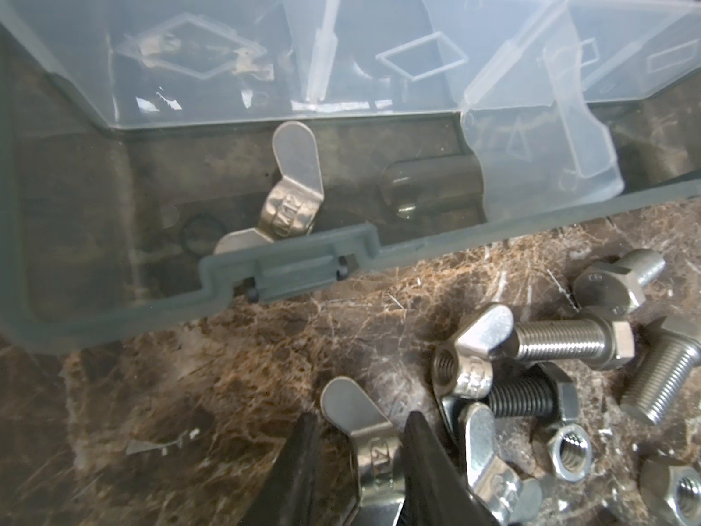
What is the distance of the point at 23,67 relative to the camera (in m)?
0.067

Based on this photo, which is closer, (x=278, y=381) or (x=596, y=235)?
(x=278, y=381)

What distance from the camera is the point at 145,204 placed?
104mm

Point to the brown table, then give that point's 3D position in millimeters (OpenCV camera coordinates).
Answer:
(215, 387), at (-46, 40, 102)

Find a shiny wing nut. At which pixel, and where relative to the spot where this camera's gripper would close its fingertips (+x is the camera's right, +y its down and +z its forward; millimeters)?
(374, 460), offset (5, 10, 1)

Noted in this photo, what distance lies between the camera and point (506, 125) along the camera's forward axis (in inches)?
4.62

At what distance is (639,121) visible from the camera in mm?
181

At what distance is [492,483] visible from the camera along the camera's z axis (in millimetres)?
105

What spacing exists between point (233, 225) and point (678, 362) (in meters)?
0.208

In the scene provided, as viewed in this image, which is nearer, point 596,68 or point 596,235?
point 596,68

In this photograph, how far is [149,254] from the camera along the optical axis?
10.2 centimetres

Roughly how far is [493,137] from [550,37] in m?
0.036

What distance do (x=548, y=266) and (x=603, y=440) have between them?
0.082 meters

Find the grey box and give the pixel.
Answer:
[92,319]

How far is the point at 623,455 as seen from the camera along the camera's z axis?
0.140m

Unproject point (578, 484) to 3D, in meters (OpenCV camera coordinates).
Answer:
(0.103, 0.094, 0.131)

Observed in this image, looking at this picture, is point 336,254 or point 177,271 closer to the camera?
point 336,254

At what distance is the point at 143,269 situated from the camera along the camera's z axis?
0.101 m

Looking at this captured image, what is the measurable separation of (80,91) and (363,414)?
127 millimetres

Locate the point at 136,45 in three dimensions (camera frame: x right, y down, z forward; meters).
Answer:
(-0.053, -0.051, 0.075)
